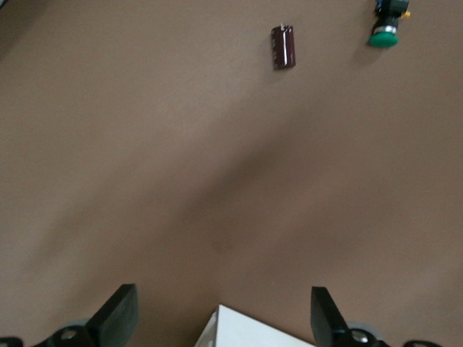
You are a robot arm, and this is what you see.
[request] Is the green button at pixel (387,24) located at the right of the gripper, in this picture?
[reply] Yes
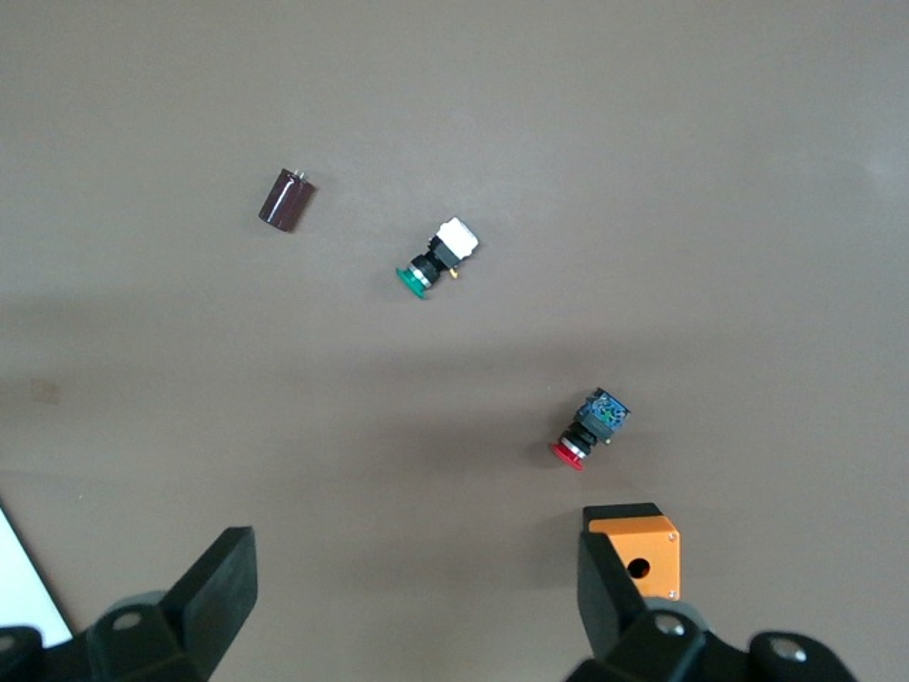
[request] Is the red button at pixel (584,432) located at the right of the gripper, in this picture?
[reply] Yes
